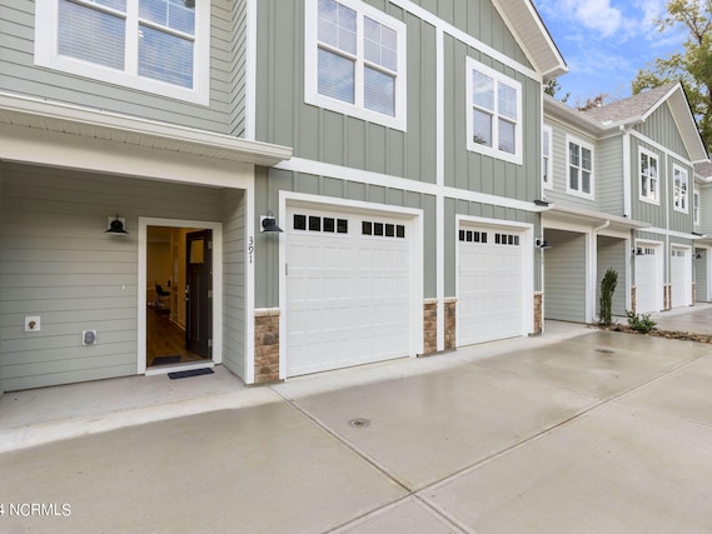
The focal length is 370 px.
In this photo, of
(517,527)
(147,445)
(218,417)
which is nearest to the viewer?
(517,527)

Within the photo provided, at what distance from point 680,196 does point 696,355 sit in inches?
433

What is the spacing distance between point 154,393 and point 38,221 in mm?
2601

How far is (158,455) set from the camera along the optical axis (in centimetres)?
309

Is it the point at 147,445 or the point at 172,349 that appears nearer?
the point at 147,445

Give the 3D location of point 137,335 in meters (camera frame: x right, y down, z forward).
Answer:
(-3.11, 0.98, 5.27)

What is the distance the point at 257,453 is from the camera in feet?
10.2

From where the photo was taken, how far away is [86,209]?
4962 mm

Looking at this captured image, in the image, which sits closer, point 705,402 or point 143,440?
point 143,440

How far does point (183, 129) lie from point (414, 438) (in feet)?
12.8

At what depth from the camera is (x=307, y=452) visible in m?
3.15

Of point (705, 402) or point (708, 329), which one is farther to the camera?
point (708, 329)

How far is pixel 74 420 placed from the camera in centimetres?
375

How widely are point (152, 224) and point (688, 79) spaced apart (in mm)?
31628

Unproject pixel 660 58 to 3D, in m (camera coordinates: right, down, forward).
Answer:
(19.45, -13.36, 23.39)

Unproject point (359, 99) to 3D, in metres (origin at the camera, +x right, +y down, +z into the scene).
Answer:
(0.06, -2.62, 5.75)

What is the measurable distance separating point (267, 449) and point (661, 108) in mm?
16511

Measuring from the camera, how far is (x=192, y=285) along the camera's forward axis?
21.5ft

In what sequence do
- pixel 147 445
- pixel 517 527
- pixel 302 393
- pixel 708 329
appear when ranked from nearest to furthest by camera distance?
1. pixel 517 527
2. pixel 147 445
3. pixel 302 393
4. pixel 708 329

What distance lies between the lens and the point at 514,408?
4.16 metres

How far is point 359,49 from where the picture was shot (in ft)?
18.8

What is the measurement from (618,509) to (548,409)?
5.74ft

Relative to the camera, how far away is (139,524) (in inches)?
88.7
